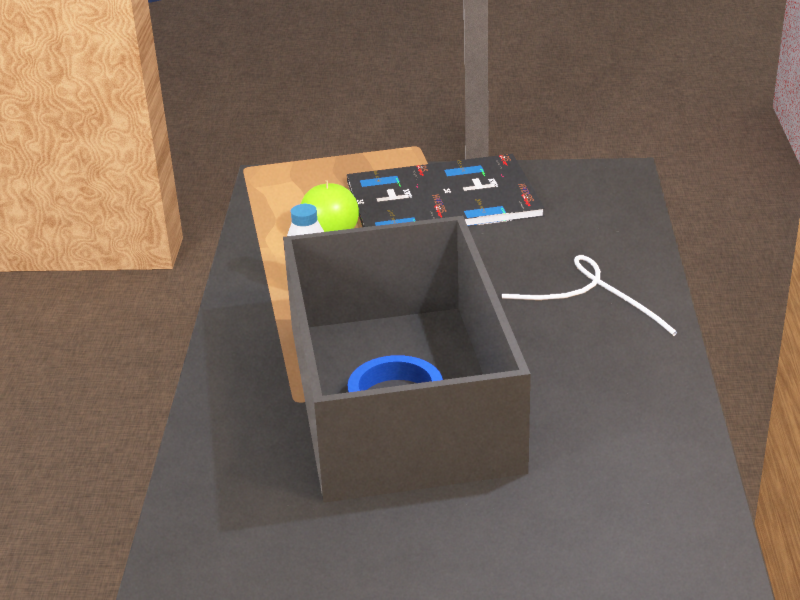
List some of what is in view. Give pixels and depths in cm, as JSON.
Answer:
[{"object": "book", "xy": [446, 192], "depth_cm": 173.4}]

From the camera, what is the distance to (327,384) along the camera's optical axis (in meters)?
1.41

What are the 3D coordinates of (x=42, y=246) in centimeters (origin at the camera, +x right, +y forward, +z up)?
(-81.9, 303.9, 12.3)

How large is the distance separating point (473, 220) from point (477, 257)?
0.30 meters

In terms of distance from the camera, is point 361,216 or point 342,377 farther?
point 361,216

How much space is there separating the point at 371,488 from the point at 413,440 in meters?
0.07

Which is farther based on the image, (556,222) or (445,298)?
(556,222)

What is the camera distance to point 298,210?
1521mm

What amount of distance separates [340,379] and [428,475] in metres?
0.20

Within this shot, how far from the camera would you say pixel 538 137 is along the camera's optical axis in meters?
3.56

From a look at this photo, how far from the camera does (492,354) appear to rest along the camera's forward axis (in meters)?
1.35

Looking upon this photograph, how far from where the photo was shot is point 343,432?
1.22 metres

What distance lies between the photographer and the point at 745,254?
9.938 ft

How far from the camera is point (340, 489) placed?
1254 mm

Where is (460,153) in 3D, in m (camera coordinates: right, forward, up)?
(0.160, 3.501, 0.387)

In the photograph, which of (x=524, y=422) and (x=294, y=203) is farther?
(x=294, y=203)

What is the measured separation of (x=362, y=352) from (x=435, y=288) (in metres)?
0.12

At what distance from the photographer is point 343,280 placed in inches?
58.06
